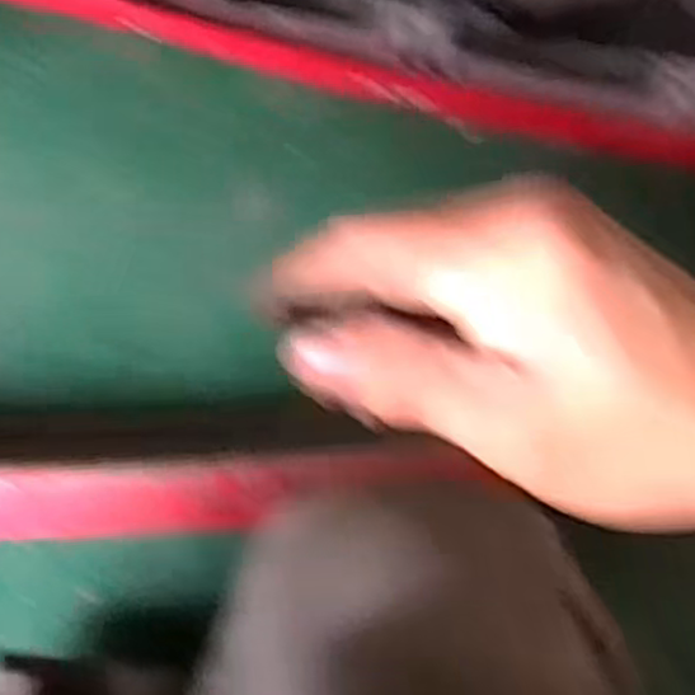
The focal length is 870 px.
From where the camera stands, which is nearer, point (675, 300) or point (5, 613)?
point (675, 300)

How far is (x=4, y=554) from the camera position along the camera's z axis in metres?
0.57

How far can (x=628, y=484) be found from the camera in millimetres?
223

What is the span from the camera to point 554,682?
315 mm

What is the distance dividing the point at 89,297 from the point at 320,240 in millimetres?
411

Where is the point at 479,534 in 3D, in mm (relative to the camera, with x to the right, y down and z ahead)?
(42, 62, 313)

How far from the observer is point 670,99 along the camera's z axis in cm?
60.4

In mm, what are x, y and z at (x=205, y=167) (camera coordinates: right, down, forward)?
(-103, -129, 603)

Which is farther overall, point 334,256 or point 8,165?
point 8,165

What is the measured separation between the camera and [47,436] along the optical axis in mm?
604

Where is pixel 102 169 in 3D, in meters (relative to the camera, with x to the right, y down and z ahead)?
(-0.176, -0.127, 0.593)

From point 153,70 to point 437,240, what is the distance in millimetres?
430

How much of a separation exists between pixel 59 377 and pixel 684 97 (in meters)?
0.47

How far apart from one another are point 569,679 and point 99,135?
1.473 feet

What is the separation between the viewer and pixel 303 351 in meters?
0.24

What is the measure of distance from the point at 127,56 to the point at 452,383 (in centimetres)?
44.8

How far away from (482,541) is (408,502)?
2.8cm

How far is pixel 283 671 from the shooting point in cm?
31.0

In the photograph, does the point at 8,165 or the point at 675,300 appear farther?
the point at 8,165

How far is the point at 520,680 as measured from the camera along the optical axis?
1.009 feet

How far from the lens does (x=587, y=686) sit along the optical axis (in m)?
0.32
